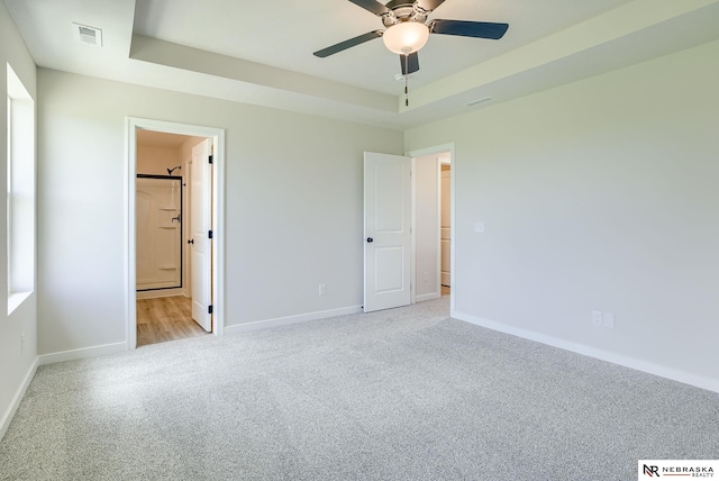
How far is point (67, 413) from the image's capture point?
2334mm

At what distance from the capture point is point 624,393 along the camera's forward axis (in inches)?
103

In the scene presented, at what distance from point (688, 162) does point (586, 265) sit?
3.48ft

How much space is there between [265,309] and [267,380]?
1452 mm

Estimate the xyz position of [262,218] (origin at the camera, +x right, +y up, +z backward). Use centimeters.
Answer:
(-106, 24, -416)

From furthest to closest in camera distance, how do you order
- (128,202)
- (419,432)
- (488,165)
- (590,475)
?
(488,165) → (128,202) → (419,432) → (590,475)

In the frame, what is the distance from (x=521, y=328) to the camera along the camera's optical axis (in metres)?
3.93

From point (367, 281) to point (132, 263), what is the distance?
2622mm

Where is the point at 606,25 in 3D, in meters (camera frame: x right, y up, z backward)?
(1.70, 1.48, -2.63)

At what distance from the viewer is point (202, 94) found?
3752 mm

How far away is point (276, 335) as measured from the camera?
13.0ft

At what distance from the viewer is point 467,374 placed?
115 inches

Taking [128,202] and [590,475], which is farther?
[128,202]

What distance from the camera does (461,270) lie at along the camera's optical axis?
15.0ft

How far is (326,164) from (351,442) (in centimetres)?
327

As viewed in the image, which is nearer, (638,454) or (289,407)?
(638,454)

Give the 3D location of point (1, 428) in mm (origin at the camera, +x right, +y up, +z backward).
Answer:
(-1920, -1010, -2051)

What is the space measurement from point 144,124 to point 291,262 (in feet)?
6.49

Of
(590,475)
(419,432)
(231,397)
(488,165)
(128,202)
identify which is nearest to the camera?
(590,475)

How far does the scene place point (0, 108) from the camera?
2057mm

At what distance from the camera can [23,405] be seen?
242cm

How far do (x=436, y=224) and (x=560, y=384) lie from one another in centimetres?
349

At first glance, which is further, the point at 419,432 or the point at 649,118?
the point at 649,118
